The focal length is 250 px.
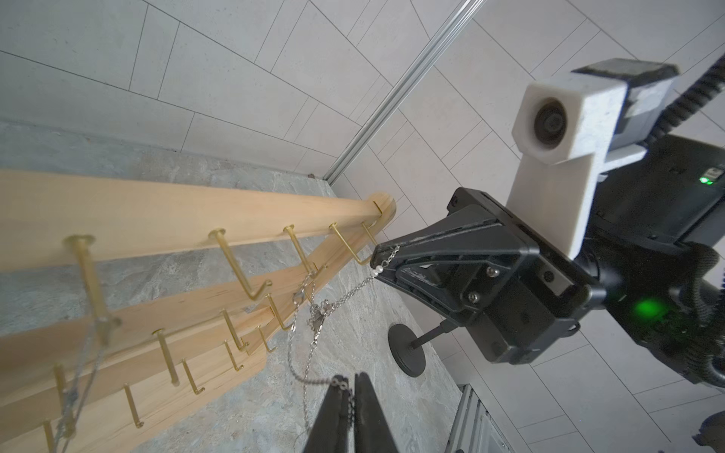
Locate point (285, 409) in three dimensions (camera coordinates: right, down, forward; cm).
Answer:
(-8.8, 21.2, 33.4)

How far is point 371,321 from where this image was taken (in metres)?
0.562

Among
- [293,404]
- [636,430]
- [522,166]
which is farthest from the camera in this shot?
[636,430]

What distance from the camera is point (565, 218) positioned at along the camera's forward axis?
0.145 m

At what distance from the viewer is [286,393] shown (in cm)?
34.6

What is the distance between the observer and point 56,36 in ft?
1.042

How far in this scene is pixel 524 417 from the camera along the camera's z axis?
62.8cm

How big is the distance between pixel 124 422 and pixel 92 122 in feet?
1.385

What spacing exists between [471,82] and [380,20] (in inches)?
10.41

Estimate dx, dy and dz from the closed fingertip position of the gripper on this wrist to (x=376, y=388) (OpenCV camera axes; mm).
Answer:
(44, 206, 364)

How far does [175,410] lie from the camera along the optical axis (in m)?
0.257

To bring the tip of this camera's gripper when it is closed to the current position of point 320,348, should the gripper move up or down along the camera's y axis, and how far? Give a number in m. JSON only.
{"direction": "down", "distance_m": 0.125}

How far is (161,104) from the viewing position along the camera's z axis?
1.423 ft

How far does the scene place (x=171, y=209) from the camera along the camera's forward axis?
85 mm

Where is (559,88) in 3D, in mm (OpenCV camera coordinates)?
(99, -66, 121)

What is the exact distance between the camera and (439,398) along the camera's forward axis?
0.567 metres

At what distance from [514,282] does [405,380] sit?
445 mm

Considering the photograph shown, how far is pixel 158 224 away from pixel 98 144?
1.420ft

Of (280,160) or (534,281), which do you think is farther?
(280,160)

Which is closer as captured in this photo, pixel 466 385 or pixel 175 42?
pixel 175 42

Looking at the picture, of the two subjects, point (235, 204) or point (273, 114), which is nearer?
point (235, 204)

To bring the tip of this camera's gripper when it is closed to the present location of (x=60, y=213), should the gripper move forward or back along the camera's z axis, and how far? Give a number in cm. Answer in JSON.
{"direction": "back", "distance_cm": 3.1}

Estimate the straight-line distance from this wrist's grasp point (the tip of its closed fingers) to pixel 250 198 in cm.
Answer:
8.2

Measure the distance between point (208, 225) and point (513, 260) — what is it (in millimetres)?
163

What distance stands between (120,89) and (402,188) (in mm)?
622

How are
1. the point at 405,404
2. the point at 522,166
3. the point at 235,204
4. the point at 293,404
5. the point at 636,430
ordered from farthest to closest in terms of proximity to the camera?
the point at 636,430, the point at 405,404, the point at 293,404, the point at 522,166, the point at 235,204

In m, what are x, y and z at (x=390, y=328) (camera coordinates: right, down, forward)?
(0.088, 0.198, 0.586)
